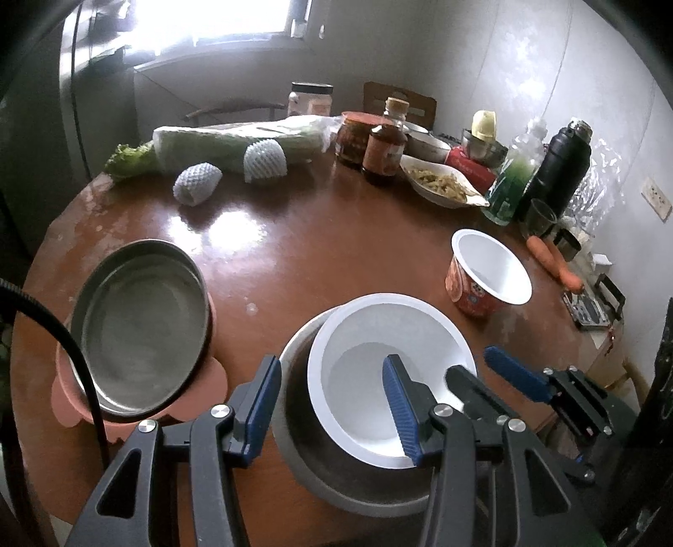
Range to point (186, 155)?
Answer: 30.9 cm
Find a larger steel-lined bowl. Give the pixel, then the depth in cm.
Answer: (337, 475), 11.3 cm
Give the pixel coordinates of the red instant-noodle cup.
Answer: (487, 273)
